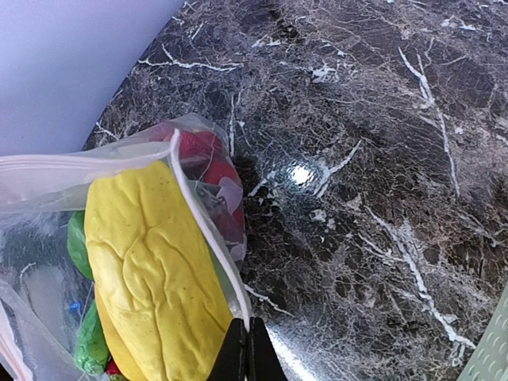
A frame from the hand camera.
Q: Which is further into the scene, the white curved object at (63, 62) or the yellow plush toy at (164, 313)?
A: The white curved object is farther.
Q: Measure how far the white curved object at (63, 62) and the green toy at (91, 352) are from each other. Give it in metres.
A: Just about 0.534 m.
